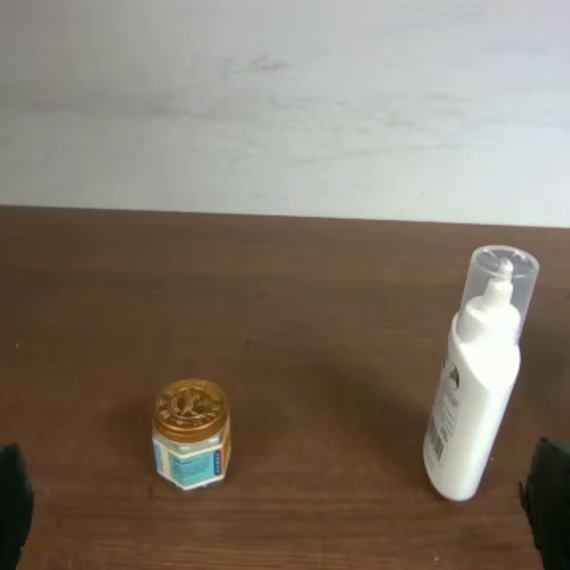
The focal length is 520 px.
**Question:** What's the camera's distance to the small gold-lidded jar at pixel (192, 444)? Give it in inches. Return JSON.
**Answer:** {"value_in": 10.5}

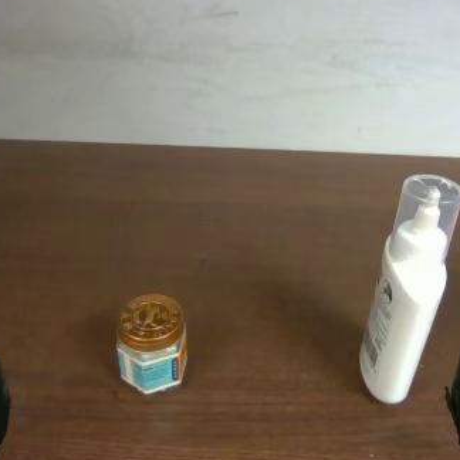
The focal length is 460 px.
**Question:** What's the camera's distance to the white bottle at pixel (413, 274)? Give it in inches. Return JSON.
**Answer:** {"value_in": 9.4}

